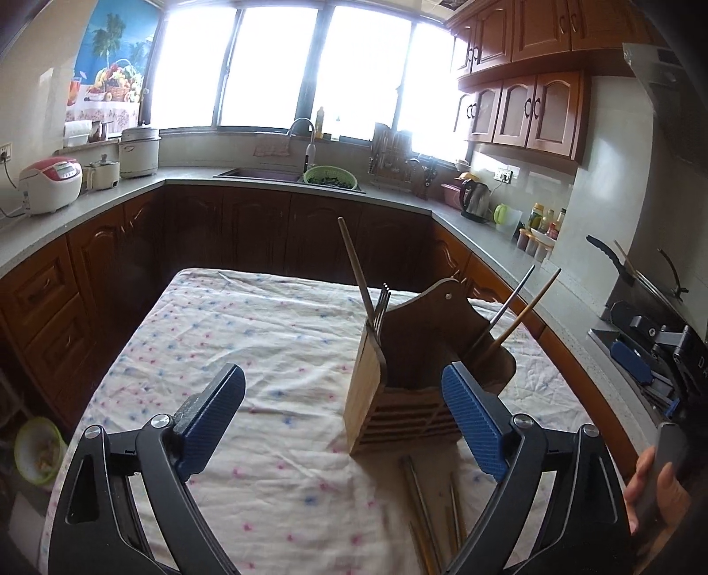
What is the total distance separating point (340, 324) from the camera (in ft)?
1.46

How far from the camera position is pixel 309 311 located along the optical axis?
0.46 metres

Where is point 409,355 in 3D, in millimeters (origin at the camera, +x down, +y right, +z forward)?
(61, 64, 246)

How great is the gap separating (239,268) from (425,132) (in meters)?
1.61

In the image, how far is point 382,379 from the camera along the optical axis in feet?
0.62

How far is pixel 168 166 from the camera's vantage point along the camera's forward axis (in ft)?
5.07

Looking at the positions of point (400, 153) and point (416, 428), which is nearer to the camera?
point (416, 428)

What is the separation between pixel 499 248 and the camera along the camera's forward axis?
922 mm

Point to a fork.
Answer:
(382, 304)

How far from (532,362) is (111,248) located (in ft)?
4.55

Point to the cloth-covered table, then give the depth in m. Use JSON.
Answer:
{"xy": [230, 319], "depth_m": 0.403}

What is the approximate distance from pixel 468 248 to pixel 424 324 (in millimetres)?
839

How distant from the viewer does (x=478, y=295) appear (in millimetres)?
863

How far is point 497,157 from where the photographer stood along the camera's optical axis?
1.46 m

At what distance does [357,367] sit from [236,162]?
1.77 m

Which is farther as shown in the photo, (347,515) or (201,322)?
(201,322)

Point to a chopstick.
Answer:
(354, 265)

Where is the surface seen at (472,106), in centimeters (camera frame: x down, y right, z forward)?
(-113.7, 81.5, 125.9)

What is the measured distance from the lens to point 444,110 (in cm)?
161.0

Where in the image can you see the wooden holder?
[398,379]

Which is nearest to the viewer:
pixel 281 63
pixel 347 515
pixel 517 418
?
pixel 517 418
